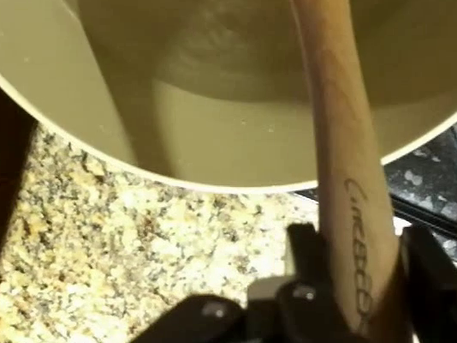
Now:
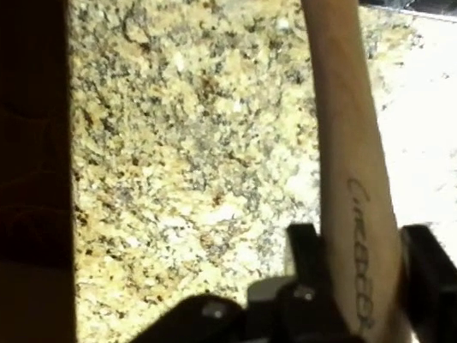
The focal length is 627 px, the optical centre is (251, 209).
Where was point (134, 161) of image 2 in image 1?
[61, 277]
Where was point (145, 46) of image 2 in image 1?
[99, 178]
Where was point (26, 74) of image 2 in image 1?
out of view
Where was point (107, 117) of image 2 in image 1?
[46, 231]
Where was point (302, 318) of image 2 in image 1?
on the gripper
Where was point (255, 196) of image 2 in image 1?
hidden
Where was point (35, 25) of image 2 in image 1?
out of view
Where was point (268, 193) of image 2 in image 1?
hidden
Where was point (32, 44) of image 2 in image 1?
out of view
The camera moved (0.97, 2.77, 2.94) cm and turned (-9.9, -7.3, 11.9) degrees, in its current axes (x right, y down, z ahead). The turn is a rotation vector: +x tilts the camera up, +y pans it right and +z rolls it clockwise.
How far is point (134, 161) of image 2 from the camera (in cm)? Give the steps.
In image 1: (61, 277)
Lens distortion: small
With the camera's turn undone = (61, 277) rotated by (9.9, 7.3, -11.9) degrees = (152, 197)
Disparity in y = 197 - 161 = 36 px
Pixels from centre = 197 - 209 = -12 px
Depth = (focal length × move down - pixels from centre × move ahead) / disparity = (627 × 2.77 - (-12) × 2.94) / 36 = (1736.79 - (-35.28)) / 36 = 1772.07 / 36 = 49.2 cm
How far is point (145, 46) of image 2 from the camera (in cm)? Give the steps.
In image 1: (99, 178)
Lens distortion: small
With the camera's turn undone = (99, 178) rotated by (9.9, 7.3, -11.9) degrees = (165, 94)
Disparity in y = 94 - 46 = 48 px
Pixels from centre = 94 - 209 = -115 px
Depth = (focal length × move down - pixels from centre × move ahead) / disparity = (627 × 2.77 - (-115) × 2.94) / 48 = (1736.79 - (-338.1)) / 48 = 2074.89 / 48 = 43.2 cm
